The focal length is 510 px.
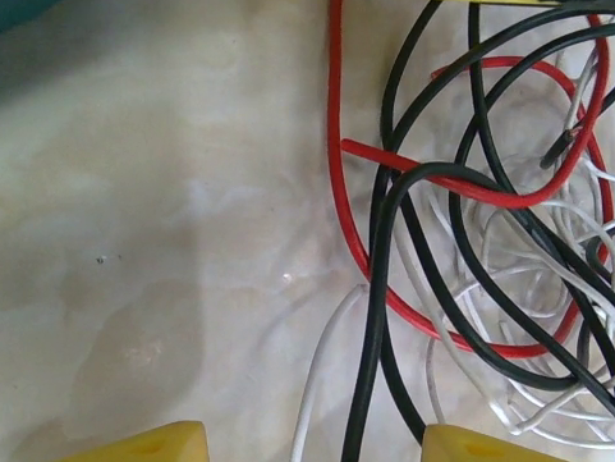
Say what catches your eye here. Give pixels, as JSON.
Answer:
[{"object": "thin black cable", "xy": [373, 338]}]

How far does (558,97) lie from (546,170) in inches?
1.36

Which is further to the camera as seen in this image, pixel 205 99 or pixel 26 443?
pixel 205 99

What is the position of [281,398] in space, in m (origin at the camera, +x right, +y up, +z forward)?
(-0.006, -0.037, 0.110)

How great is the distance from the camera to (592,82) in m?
0.188

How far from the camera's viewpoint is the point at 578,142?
5.86 inches

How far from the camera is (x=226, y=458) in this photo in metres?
0.101

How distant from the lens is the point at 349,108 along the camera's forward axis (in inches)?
5.46

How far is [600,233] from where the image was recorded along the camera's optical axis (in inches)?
6.19

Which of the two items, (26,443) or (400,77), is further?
(400,77)

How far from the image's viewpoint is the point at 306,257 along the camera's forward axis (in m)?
0.121

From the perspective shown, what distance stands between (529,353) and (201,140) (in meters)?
0.102

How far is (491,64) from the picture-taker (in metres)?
0.164

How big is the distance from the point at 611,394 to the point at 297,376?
78mm

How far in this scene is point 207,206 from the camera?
113mm

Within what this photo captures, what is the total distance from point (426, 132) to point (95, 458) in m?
0.119

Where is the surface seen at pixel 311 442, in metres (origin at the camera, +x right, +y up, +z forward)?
(0.001, -0.047, 0.110)

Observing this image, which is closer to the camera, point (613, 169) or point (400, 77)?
point (400, 77)
